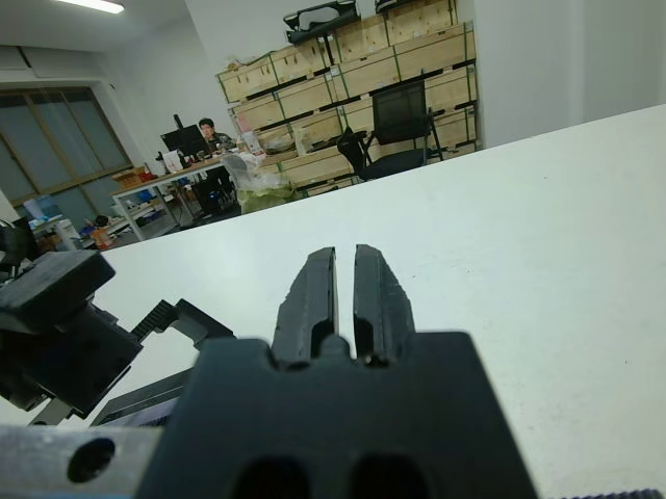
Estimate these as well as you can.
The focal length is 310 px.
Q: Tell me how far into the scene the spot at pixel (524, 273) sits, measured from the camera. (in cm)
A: around 25.0 centimetres
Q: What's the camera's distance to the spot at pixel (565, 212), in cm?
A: around 31.3 centimetres
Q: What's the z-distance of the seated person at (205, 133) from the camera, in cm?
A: around 314.0 centimetres
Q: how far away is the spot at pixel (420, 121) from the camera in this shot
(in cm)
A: around 208.2 centimetres
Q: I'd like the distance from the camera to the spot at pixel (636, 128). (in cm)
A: around 46.3 centimetres
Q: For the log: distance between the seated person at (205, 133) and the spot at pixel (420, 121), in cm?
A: around 223.1 centimetres
